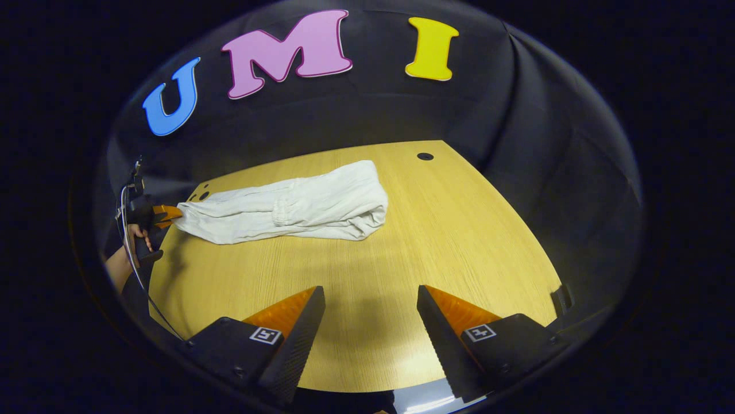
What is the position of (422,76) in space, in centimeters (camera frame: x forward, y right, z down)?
(39.7, 16.5, -46.8)

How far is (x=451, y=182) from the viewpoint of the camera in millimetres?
463

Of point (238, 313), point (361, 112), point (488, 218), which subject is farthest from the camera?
point (361, 112)

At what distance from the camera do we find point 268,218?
38.7cm

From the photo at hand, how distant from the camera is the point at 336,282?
0.290 m

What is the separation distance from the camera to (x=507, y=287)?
9.27 inches

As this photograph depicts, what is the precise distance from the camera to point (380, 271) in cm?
30.2

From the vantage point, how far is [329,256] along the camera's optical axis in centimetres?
33.1

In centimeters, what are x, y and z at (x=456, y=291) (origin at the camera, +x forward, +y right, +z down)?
(25.5, 14.7, 15.1)

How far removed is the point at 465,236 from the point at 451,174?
0.241m

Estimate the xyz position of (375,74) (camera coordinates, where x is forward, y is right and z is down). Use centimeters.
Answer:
(38.2, 2.1, -44.3)

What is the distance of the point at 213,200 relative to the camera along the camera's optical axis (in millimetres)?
433

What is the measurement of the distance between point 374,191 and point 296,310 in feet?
0.996

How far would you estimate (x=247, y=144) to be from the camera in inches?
19.16

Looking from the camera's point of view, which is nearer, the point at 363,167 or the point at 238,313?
the point at 238,313

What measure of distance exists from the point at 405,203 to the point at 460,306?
0.336 m

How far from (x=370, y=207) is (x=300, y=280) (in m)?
0.205

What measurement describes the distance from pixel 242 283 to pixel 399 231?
0.350 m

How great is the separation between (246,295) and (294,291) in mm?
109

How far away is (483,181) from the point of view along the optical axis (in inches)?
17.89

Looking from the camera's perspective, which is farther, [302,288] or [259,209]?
[259,209]

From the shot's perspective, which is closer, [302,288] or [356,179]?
[302,288]

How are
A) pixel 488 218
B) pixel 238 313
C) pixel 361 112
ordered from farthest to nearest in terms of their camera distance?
pixel 361 112, pixel 488 218, pixel 238 313
